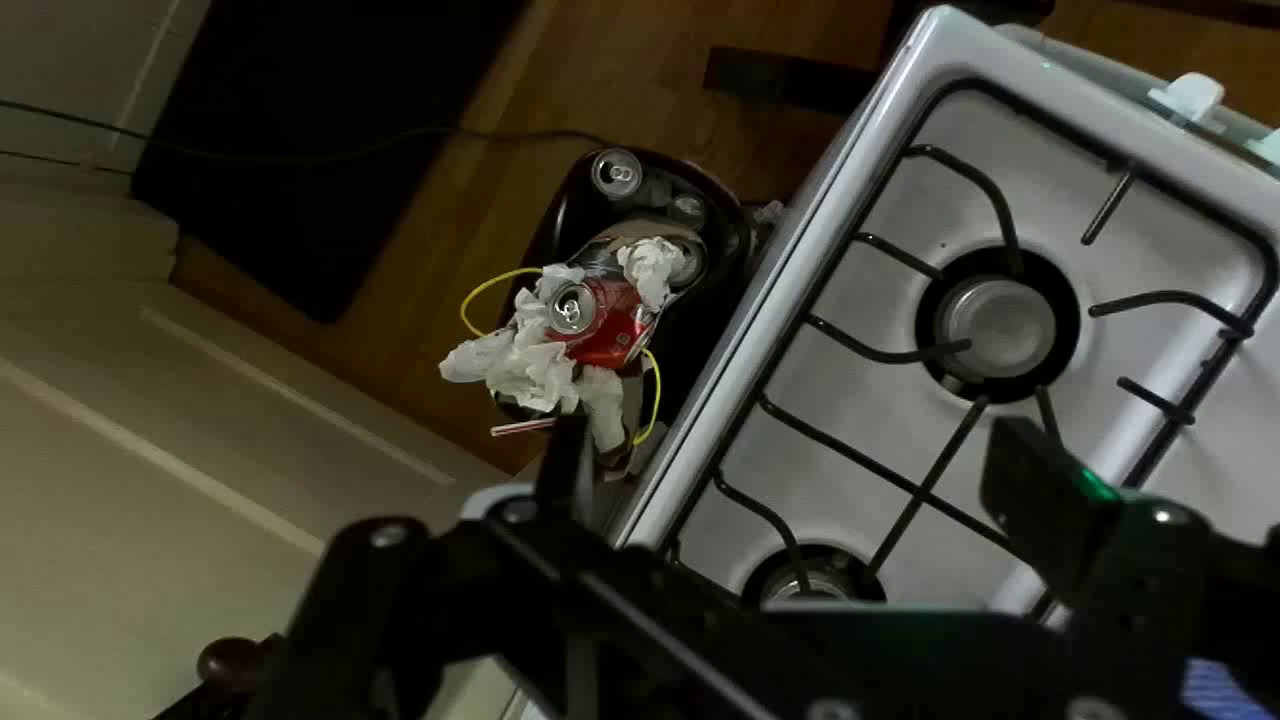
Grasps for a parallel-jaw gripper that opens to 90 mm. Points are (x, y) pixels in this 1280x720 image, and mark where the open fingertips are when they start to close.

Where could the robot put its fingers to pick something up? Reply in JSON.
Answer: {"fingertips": [[902, 371], [903, 329]]}

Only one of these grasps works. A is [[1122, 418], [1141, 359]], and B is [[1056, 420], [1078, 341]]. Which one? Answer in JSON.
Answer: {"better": "A", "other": "misses"}

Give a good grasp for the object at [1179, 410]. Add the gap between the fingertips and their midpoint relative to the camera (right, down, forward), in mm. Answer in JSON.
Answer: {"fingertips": [[1136, 420], [1157, 373]], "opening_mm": 30, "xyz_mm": [300, 20, 440]}

